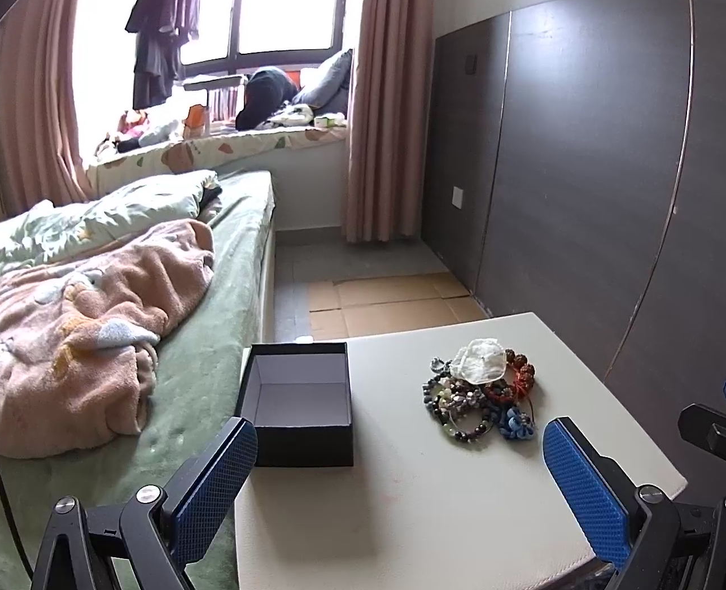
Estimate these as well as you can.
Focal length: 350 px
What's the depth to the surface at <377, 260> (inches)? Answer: Close to 69.3 in.
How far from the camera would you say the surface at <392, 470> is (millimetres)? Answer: I'd estimate 290 mm.
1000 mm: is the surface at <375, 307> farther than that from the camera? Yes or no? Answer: yes
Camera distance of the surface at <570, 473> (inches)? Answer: The camera is 3.0 in from the surface at <570, 473>.
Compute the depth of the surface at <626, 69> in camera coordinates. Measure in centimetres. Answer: 50.7 cm, roughly.
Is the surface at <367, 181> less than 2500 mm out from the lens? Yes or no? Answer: yes
